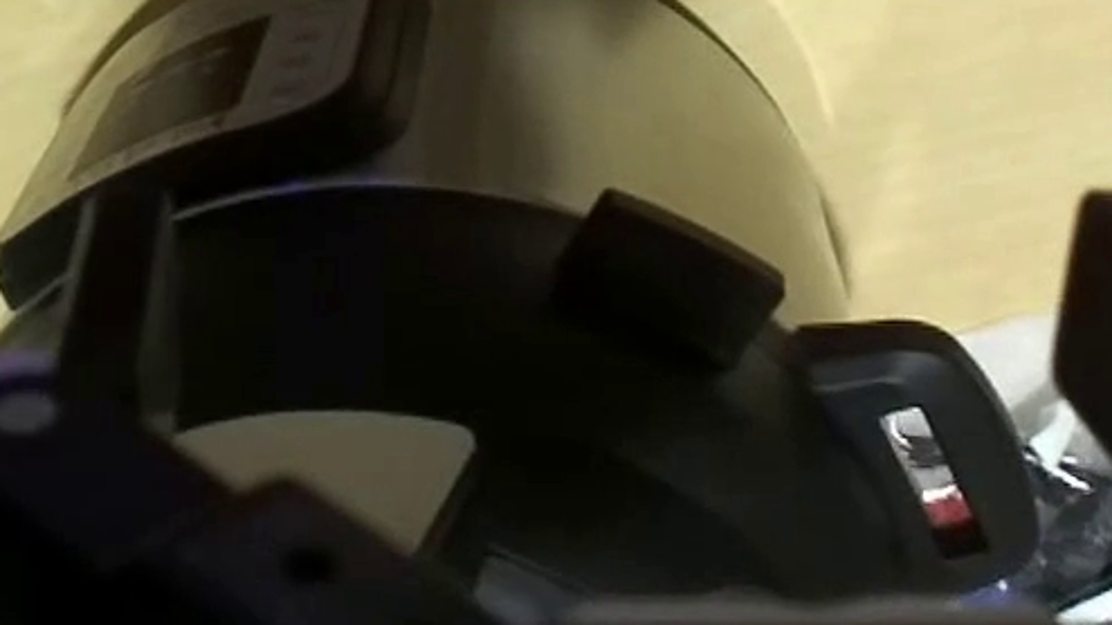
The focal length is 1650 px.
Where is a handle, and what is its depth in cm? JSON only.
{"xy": [886, 367], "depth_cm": 39.3}
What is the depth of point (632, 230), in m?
0.36
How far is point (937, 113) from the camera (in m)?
0.59
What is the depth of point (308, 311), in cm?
37.4
